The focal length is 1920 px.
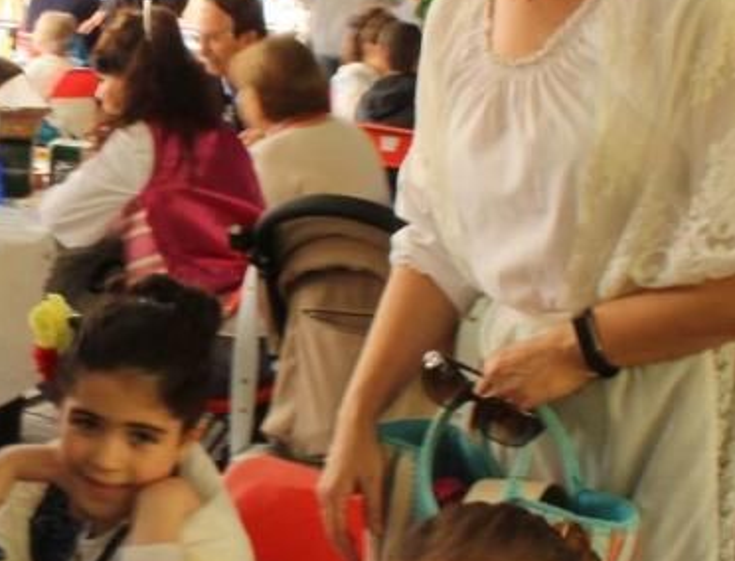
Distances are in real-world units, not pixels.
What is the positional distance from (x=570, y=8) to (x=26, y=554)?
33.8 inches

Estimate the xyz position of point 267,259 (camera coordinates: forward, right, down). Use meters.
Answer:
(3.95, -0.21, -0.04)

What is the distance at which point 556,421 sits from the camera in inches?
80.7

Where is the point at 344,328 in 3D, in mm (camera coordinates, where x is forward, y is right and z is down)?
(3873, -46, 98)

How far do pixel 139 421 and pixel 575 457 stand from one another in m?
0.48

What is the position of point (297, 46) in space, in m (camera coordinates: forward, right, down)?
(4.95, -0.18, -0.60)

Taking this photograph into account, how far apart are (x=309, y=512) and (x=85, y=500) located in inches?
21.7

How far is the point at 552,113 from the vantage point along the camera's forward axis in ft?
6.90

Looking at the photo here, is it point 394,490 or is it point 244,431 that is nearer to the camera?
point 394,490

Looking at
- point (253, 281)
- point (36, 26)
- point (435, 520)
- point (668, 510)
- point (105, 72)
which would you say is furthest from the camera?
point (36, 26)

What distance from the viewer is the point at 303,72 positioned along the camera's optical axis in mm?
4899

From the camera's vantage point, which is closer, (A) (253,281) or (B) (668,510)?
(B) (668,510)

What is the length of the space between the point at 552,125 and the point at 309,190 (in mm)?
2837

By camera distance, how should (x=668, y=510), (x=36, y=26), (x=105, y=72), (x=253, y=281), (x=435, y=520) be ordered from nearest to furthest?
(x=435, y=520) → (x=668, y=510) → (x=253, y=281) → (x=105, y=72) → (x=36, y=26)

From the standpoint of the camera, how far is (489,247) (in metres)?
2.21

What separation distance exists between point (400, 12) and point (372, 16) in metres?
1.74

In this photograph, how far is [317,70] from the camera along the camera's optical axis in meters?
4.93

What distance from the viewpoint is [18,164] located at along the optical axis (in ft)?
17.4

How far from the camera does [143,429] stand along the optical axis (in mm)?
2126

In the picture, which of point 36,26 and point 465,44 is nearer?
point 465,44

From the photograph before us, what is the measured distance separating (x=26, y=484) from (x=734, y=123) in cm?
88

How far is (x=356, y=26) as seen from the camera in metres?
7.96

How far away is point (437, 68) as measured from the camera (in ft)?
7.53
